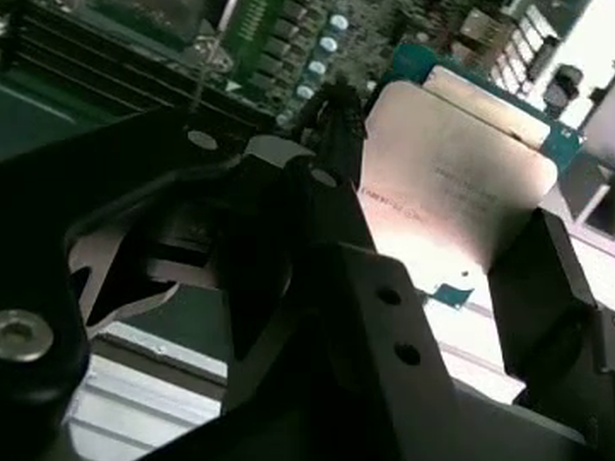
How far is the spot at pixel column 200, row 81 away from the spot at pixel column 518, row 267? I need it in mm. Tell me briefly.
Somewhere around 257 millimetres.
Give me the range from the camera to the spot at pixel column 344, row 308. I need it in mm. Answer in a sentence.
It's roughly 85 millimetres from the lens.
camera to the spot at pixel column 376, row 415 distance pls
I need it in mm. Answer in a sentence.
It's roughly 71 millimetres from the lens.
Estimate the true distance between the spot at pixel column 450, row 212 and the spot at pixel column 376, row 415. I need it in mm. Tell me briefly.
approx 89 millimetres
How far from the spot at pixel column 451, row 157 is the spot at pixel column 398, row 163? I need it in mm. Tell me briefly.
Looks like 12 millimetres.
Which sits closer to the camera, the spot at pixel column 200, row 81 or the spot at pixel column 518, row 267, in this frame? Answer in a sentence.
The closer one is the spot at pixel column 518, row 267.
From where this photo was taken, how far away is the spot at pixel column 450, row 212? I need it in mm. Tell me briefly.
Maybe 152 millimetres.
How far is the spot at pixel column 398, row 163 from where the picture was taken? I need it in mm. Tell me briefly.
Depth: 148 millimetres.
